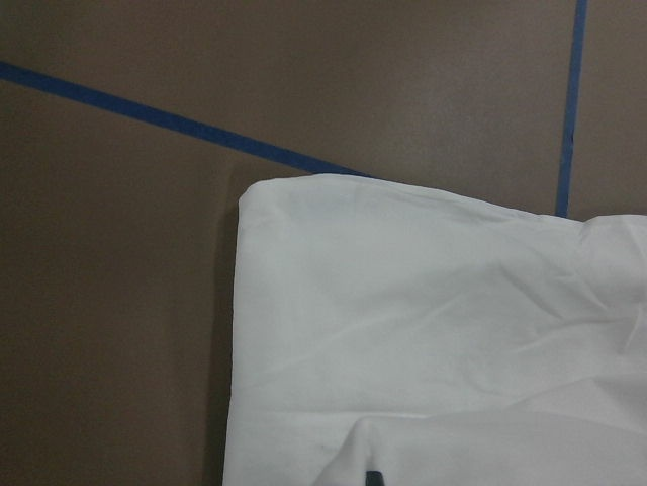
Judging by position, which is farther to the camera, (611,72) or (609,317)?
(611,72)

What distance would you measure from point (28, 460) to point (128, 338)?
0.07 m

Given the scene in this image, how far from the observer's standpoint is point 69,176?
0.26 m

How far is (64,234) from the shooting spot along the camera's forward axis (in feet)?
0.84

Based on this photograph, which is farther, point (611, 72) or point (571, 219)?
point (611, 72)

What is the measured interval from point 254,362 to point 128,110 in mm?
162

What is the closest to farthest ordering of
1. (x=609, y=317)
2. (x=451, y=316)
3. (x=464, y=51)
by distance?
(x=451, y=316) → (x=609, y=317) → (x=464, y=51)

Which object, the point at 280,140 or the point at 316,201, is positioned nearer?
the point at 316,201

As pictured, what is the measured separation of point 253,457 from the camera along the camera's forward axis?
0.805 ft

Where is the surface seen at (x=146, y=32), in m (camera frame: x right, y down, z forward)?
(-0.109, -0.130, 0.286)

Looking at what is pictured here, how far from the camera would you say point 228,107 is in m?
0.29

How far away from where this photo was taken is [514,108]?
1.149 ft

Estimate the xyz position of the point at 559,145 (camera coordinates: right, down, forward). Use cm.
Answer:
(17.7, -7.5, 35.3)

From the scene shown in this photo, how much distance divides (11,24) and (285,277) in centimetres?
21.5

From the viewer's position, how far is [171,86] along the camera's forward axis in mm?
285

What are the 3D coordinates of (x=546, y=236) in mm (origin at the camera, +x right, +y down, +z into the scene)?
(149, -6, 315)

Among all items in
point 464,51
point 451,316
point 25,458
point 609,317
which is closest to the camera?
point 25,458

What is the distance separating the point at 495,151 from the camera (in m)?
0.34

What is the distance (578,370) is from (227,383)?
23.0cm

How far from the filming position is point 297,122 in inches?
12.01

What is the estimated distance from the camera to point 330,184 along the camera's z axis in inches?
10.94

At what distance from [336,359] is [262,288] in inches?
2.30

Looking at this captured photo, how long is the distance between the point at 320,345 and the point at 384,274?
0.184 ft
